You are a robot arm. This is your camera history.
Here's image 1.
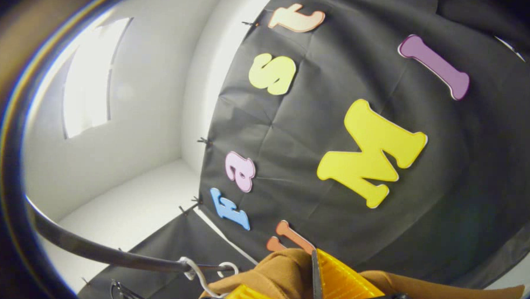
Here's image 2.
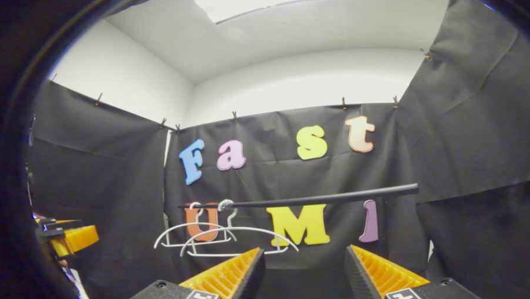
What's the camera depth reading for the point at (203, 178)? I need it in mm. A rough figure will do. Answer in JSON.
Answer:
{"value_mm": 1255}
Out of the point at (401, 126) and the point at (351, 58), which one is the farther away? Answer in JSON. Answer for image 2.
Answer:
{"value": "point at (351, 58)"}
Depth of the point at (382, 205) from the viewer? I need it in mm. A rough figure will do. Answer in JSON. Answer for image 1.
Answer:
{"value_mm": 530}
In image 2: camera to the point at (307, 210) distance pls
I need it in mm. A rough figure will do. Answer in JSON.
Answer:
{"value_mm": 986}
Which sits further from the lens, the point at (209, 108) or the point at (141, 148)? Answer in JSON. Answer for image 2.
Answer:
{"value": "point at (209, 108)"}
